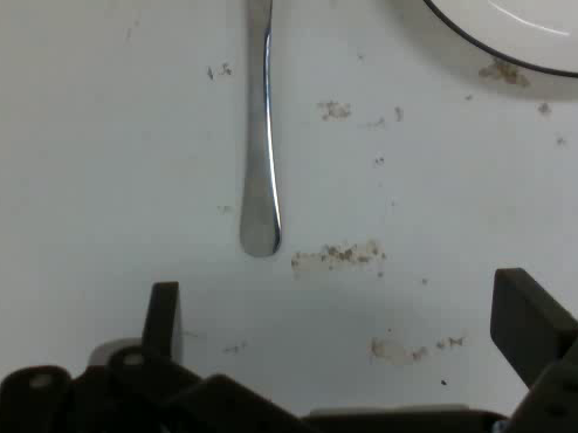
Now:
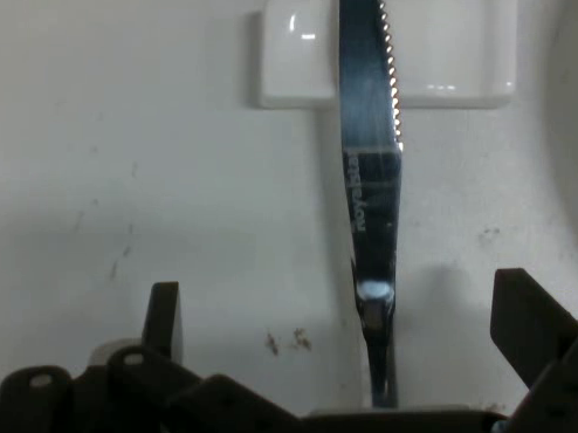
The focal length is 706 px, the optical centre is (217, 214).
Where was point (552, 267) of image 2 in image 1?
[367, 20]
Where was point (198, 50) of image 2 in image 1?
out of view
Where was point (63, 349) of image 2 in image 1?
[94, 87]
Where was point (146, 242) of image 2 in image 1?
[142, 23]
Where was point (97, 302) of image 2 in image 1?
[114, 59]
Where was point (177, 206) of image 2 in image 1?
[160, 0]
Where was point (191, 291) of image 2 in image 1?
[164, 50]
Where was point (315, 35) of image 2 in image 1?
out of view
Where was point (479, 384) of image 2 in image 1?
[318, 94]
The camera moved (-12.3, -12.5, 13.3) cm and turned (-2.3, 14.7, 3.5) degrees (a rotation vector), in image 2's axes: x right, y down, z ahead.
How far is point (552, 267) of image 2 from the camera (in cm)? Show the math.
Match in image 1: (367, 20)
Lens distortion: small
Corrected for the turn = (367, 20) rotated by (2.3, -14.7, -3.5) degrees = (172, -10)
Disparity in x = 172 − 552 = -380 px
Pixels from centre = 172 − 217 = -45 px
Depth = (focal length × move right − pixels from centre × move ahead) / disparity = (706 × (-12.3) − (-45) × 13.3) / (-380) = (-8683.8 − (-598.5)) / (-380) = -8085.3 / (-380) = 21.3 cm
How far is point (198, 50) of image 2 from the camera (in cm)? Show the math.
Match in image 1: out of view, so can't triangulate
Depth ≈ 23.2 cm
